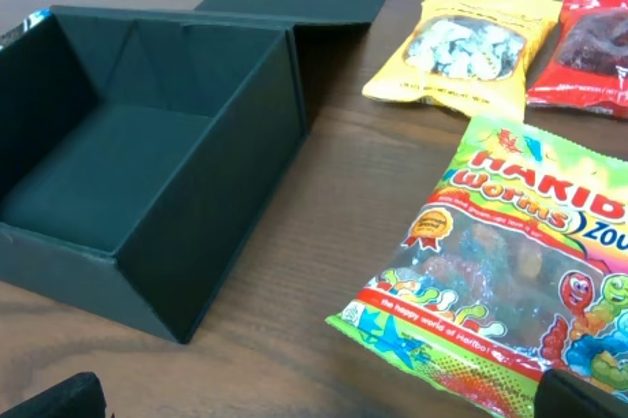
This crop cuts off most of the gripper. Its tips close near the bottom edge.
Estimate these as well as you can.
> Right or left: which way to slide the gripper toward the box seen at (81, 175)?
Left.
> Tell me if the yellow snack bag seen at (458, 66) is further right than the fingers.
Yes.
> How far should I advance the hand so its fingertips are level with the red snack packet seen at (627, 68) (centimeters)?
23.5 cm.
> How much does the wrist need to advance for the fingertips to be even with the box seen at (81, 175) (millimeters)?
250 mm.
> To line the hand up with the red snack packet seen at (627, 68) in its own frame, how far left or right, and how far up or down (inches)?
Right by 8.0 in and up by 2.2 in.
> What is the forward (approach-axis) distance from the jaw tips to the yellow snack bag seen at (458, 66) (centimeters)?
26.3 cm.
